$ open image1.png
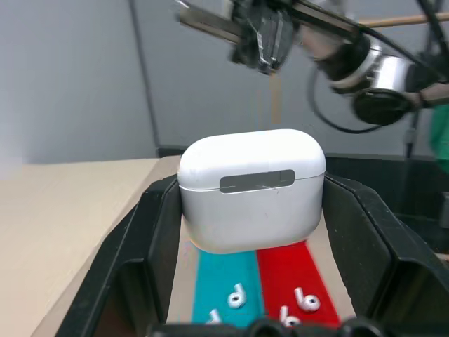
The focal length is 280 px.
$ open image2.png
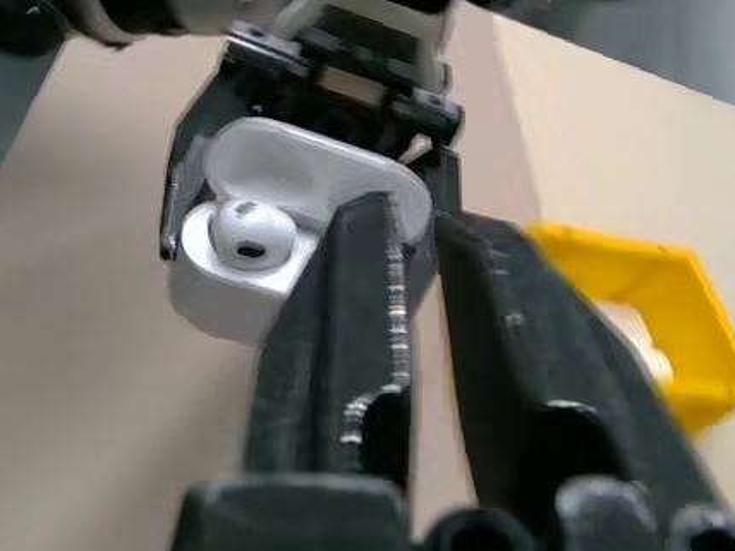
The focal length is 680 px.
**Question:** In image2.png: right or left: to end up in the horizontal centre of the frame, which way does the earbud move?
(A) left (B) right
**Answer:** (B) right

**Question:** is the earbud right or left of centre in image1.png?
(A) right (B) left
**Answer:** (A) right

